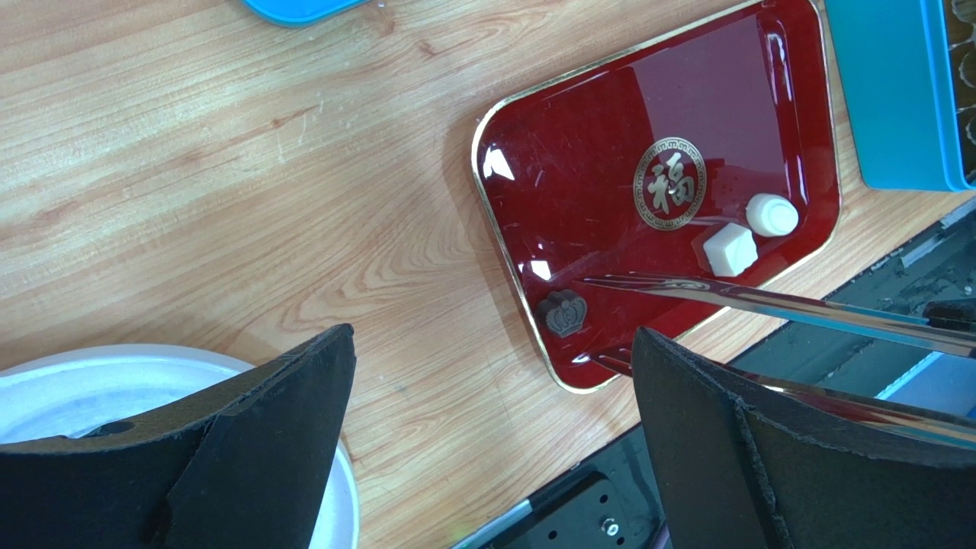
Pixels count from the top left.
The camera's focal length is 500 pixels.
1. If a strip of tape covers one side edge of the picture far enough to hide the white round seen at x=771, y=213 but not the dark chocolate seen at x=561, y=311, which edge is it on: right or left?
Right.
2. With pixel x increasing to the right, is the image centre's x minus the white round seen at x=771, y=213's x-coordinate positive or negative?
Negative.
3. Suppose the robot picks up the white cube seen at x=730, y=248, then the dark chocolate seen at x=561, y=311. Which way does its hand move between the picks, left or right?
Left.
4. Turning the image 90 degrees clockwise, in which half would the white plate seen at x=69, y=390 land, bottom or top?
Top.
